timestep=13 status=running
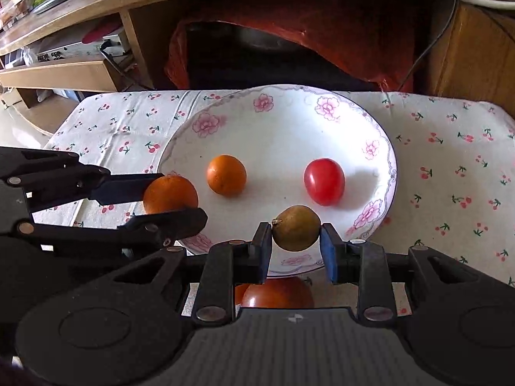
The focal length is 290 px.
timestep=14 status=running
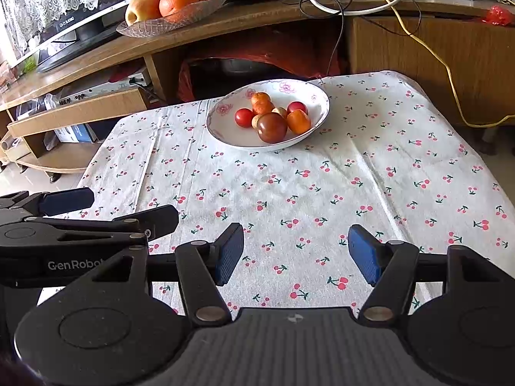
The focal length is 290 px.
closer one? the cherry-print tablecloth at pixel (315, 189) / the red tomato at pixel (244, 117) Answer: the cherry-print tablecloth
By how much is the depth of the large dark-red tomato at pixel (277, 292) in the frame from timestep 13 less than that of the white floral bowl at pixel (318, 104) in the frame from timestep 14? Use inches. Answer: 10.8 inches
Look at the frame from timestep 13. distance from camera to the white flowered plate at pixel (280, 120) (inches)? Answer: 10.3 inches
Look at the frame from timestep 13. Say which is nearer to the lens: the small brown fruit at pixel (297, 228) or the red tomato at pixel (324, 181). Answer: the small brown fruit
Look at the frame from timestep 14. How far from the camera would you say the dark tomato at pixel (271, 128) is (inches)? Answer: 14.3 inches
